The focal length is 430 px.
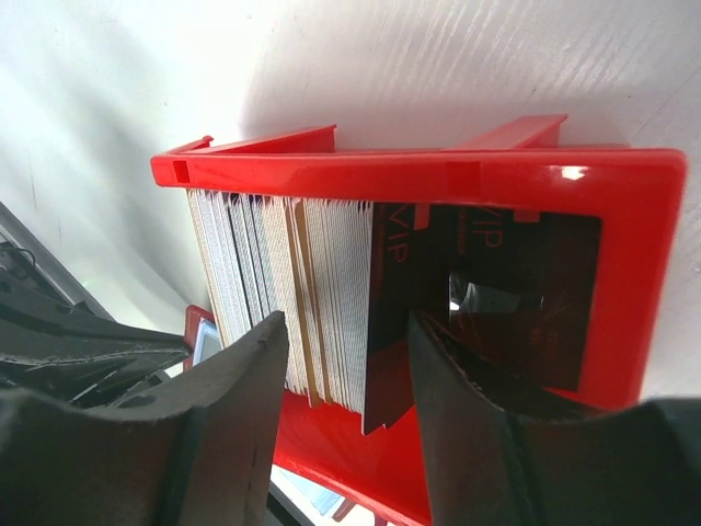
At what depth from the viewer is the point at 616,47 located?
0.124 m

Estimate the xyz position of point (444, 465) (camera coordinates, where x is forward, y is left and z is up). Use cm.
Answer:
(9.2, -2.1, -4.3)

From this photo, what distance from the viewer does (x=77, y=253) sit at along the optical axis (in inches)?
15.19

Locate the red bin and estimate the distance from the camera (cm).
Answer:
[438,175], 8.5 cm

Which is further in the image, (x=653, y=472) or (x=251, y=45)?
(x=251, y=45)

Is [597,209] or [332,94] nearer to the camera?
[597,209]

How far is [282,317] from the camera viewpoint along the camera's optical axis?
136 millimetres

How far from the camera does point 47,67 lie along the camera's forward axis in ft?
0.975

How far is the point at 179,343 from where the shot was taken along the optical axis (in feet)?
0.957

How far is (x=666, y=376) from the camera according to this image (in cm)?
15.8

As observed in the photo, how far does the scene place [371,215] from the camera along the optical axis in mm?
109

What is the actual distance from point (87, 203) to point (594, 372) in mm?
370

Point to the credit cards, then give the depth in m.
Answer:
(318, 285), 0.132 m

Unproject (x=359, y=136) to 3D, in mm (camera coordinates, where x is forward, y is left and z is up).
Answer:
(181, -5, 55)

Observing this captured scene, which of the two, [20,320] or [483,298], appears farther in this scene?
[20,320]

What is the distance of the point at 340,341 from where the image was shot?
136 mm

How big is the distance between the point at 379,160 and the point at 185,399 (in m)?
0.061

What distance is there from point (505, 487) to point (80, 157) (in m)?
0.360

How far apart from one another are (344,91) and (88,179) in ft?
0.806
